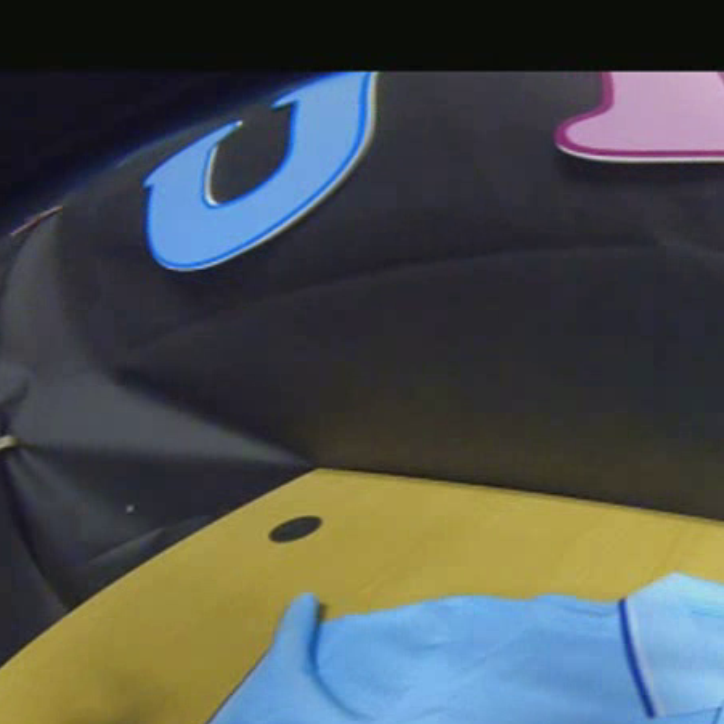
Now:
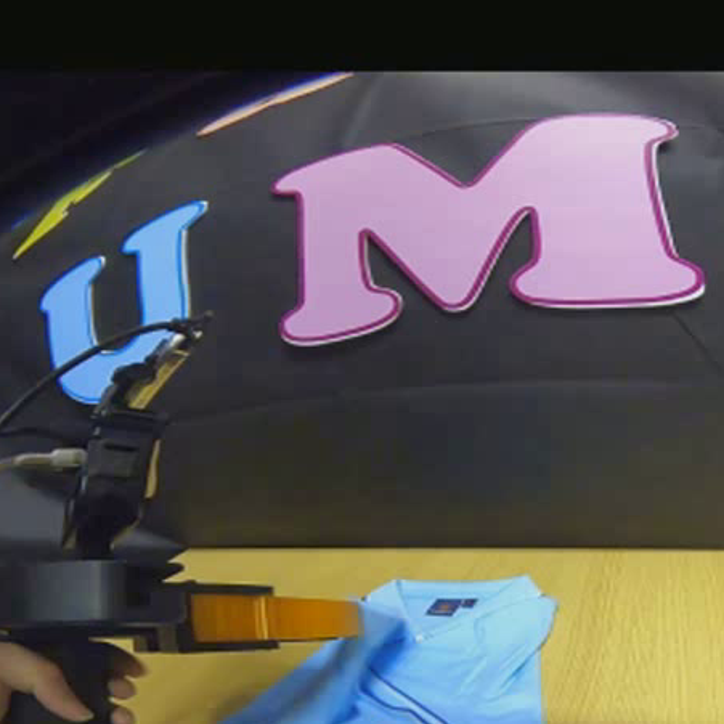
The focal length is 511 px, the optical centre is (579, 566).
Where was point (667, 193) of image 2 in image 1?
out of view
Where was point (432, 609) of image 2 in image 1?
out of view
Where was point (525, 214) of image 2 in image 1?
out of view
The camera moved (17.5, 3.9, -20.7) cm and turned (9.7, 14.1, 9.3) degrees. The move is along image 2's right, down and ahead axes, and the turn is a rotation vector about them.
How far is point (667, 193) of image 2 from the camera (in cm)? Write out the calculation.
Match in image 1: out of view, so can't triangulate
Depth ≈ 31.6 cm
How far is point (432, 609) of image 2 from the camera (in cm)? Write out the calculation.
Match in image 1: out of view, so can't triangulate
Depth ≈ 49.1 cm
